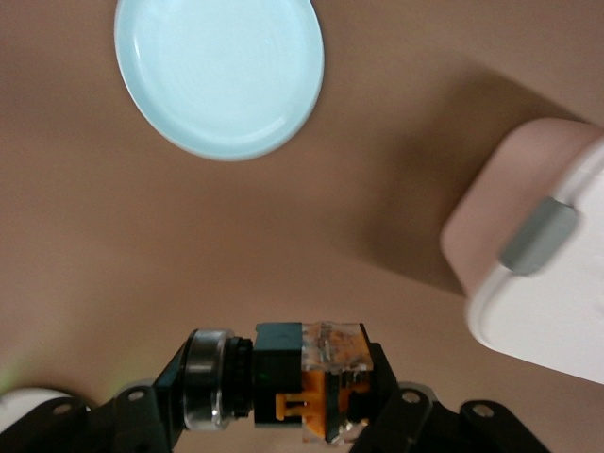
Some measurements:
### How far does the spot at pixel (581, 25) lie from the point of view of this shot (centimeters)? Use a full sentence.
Along the camera's viewing axis, the spot at pixel (581, 25) is 36.2 cm out.

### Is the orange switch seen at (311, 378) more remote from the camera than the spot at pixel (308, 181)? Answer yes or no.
No

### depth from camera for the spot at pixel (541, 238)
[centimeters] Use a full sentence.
The camera sees the spot at pixel (541, 238) at a depth of 28.7 cm.

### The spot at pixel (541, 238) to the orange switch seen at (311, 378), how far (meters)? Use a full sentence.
The Euclidean distance from the spot at pixel (541, 238) to the orange switch seen at (311, 378) measures 0.257 m.

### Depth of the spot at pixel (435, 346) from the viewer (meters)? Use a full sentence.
Looking through the camera, the spot at pixel (435, 346) is about 0.563 m away.

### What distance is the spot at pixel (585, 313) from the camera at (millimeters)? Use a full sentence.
The spot at pixel (585, 313) appears at a camera distance of 335 mm.

